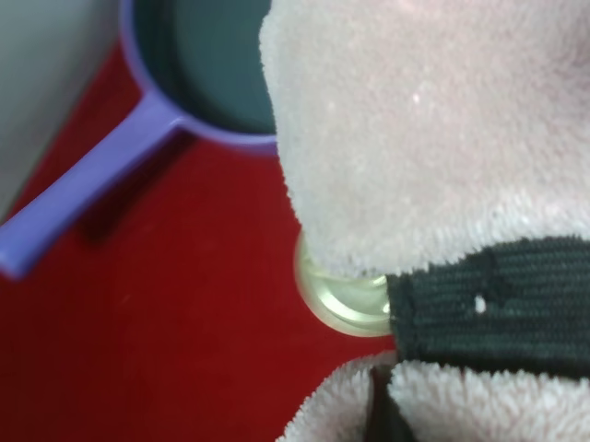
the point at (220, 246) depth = 11 inches.
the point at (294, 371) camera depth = 10 inches.
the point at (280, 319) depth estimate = 11 inches.
